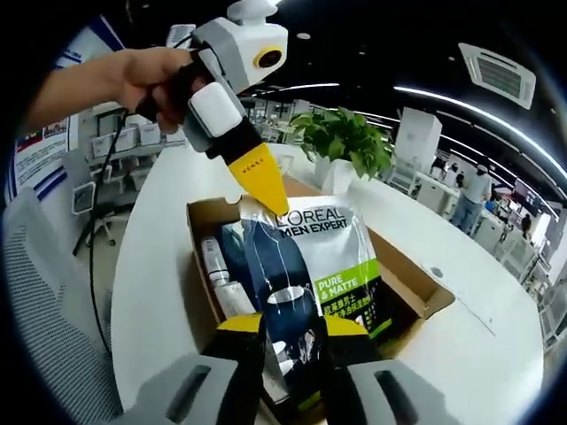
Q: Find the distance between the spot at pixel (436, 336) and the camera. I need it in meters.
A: Maybe 0.196 meters.
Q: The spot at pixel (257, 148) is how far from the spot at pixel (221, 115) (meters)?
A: roughly 0.029 meters
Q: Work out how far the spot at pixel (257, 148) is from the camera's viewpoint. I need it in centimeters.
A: Somewhere near 10.1 centimeters.
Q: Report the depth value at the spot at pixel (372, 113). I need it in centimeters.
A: Looks like 470.8 centimeters.
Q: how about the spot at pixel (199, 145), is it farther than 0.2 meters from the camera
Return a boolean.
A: false
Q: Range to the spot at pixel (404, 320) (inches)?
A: It's 5.7 inches away.
